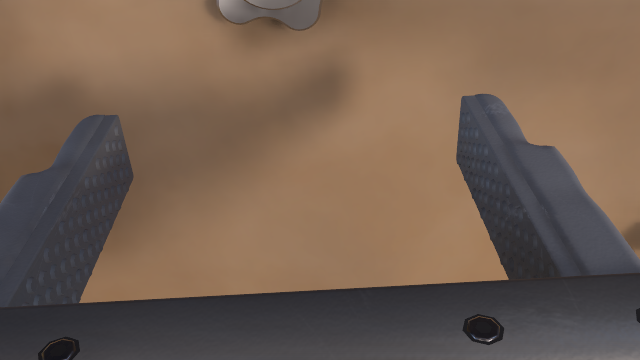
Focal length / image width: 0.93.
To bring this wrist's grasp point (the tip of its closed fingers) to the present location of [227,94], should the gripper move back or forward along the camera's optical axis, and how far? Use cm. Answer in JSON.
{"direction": "forward", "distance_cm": 6.8}

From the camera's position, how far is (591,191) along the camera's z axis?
261 millimetres

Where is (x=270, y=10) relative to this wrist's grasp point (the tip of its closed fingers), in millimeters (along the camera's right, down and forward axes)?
(-9, -45, 37)

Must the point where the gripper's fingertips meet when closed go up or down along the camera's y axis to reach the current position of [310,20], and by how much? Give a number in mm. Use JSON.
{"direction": "up", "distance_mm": 42}

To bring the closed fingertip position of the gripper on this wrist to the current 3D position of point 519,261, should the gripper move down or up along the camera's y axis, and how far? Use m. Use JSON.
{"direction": "down", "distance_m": 0.028}

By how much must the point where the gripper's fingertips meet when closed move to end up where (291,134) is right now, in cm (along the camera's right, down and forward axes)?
(-0.4, -0.7, 7.8)

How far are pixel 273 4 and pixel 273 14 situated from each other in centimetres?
1.4

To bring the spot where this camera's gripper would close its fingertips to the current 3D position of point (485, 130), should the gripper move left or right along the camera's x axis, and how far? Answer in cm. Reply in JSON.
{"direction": "right", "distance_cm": 4.6}

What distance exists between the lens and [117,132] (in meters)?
0.154

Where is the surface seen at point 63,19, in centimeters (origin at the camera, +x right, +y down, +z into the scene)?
(-9.2, -5.7, 21.4)

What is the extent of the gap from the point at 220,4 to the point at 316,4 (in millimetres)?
32

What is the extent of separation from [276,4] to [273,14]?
0.046 feet

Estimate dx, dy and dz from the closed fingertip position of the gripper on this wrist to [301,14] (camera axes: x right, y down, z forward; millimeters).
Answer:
(1, -44, 38)

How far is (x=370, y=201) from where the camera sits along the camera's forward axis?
26.1cm

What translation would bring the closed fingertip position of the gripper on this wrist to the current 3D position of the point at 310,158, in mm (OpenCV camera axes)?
(4, 3, 85)

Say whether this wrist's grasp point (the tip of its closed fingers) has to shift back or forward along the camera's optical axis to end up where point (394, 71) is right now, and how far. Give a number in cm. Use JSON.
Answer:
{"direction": "forward", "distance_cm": 6.5}

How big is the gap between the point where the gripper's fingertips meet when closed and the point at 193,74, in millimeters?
80

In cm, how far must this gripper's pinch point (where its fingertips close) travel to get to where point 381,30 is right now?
7.7

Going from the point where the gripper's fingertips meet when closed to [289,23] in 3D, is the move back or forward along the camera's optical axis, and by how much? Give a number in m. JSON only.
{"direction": "forward", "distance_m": 0.039}

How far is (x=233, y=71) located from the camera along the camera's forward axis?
0.226m
